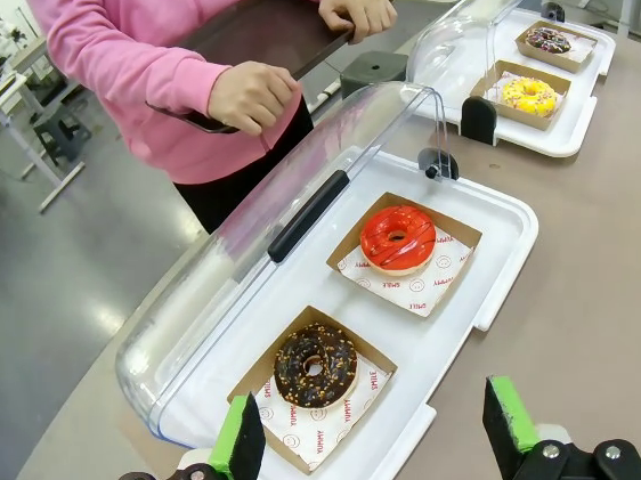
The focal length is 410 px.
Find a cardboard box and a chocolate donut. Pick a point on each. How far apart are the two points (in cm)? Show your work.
Cardboard box: at (560, 86), depth ~ 61.0 cm
Chocolate donut: at (322, 346), depth ~ 42.9 cm
Offset in the image plane ~ 55.6 cm
Depth offset = 61.0 - 42.9 = 18.1 cm
Total distance = sqrt(offset in the image plane**2 + depth offset**2) = sqrt(55.6**2 + 18.1**2) = 58.5 cm
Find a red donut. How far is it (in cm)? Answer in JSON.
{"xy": [398, 237], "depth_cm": 49.4}
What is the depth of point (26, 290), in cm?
202.1
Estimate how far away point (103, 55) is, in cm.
43.8
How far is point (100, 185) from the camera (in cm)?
236.3
